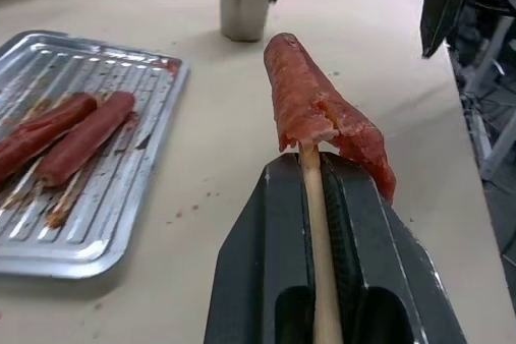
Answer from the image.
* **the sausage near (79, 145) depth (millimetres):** 223
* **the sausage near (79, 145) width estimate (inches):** 0.7
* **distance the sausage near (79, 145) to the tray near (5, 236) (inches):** 2.4
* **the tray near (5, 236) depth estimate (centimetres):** 18.1
